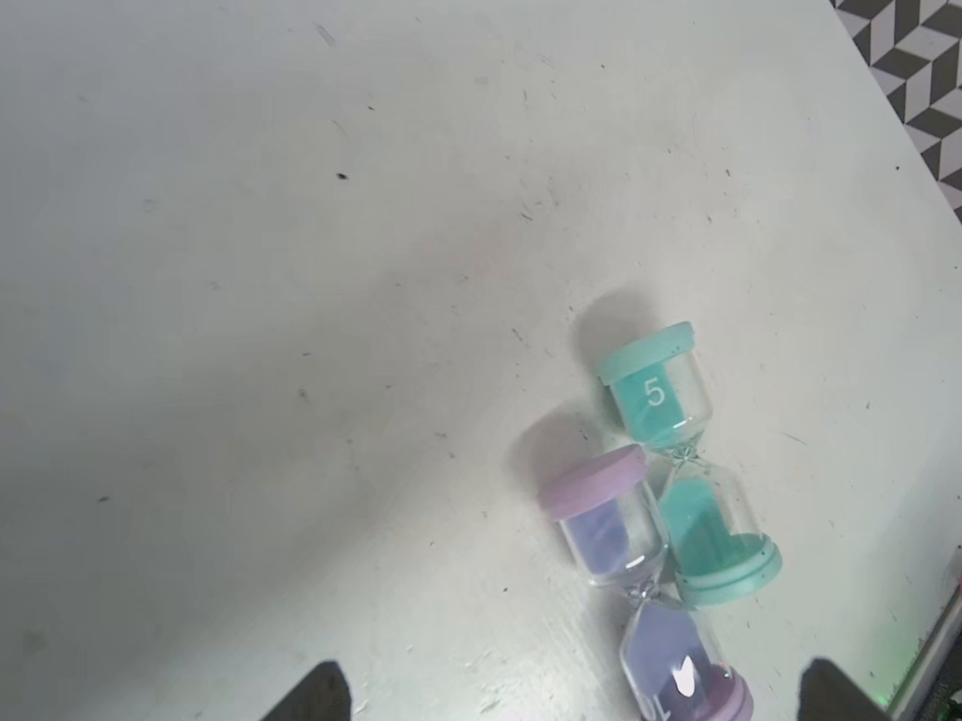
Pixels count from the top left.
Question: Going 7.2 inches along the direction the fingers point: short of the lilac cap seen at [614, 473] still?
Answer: No.

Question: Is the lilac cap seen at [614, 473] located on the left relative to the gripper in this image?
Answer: No.

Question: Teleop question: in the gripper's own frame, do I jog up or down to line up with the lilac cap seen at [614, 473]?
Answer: Down.

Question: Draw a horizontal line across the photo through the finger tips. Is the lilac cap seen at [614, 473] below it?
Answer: No.

